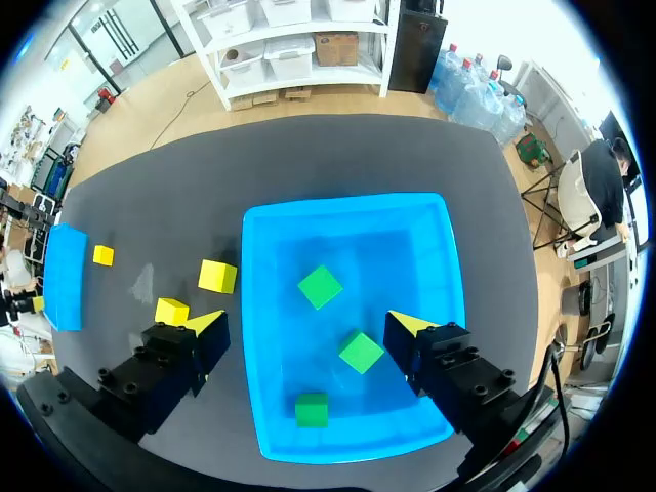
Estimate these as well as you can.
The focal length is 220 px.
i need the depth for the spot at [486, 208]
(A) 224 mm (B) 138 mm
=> A
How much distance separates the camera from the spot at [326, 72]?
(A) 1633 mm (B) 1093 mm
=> B
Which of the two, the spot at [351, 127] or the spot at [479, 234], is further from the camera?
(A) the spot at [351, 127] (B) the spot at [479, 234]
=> A
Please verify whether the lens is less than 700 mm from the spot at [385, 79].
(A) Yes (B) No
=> B
